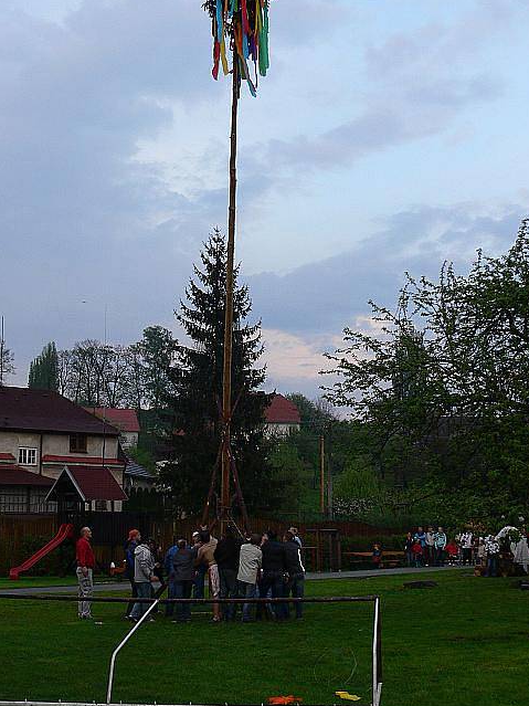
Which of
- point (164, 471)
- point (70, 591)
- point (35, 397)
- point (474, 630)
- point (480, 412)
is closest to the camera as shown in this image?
point (474, 630)

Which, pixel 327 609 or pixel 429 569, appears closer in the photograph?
pixel 327 609

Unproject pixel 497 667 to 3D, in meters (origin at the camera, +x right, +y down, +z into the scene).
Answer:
(3.38, 4.57, 15.78)

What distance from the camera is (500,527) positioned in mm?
24199

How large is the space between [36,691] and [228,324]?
13385 millimetres

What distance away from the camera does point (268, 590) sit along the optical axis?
24028 millimetres

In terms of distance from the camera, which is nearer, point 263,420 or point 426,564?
point 426,564

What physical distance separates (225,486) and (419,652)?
8562 mm

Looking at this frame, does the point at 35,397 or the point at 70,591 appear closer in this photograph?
the point at 70,591

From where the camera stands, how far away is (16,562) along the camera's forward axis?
140 ft

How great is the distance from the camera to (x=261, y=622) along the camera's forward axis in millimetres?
23085

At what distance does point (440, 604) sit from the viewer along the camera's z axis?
26811mm

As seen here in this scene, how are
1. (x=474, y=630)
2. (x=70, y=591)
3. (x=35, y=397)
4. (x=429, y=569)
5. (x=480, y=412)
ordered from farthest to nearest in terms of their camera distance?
(x=35, y=397) > (x=429, y=569) > (x=70, y=591) > (x=480, y=412) > (x=474, y=630)

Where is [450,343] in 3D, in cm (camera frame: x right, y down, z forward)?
(464, -25, 2701)

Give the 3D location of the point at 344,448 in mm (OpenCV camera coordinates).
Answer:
(2163, 2583, 29445)

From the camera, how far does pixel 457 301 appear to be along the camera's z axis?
27.8m

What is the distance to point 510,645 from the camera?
18468mm

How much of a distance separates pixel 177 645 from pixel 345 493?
187 ft

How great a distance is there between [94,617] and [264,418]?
36.4 meters

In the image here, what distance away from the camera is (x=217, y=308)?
204ft

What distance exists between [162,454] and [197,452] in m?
3.21

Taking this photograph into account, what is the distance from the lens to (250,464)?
5846 centimetres

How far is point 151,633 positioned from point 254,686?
6.81m
